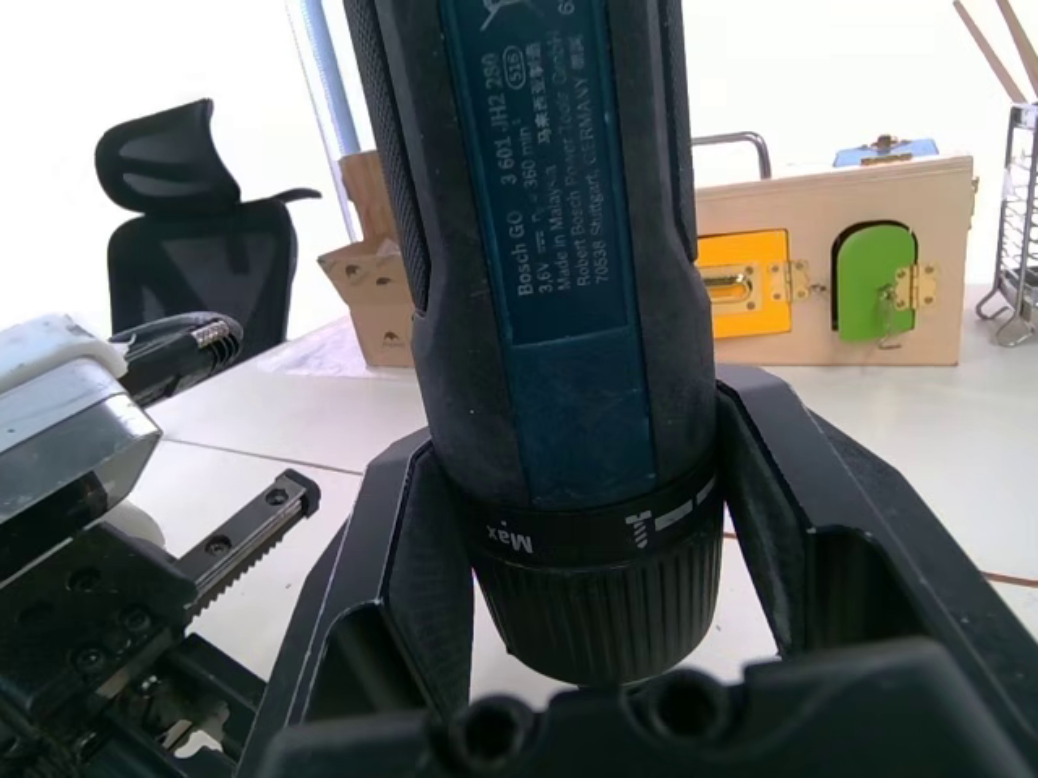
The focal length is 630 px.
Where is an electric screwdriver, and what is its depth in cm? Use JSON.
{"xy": [531, 117], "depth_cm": 6.0}
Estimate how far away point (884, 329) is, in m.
0.39
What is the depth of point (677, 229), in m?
0.07
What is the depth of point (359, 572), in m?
0.06
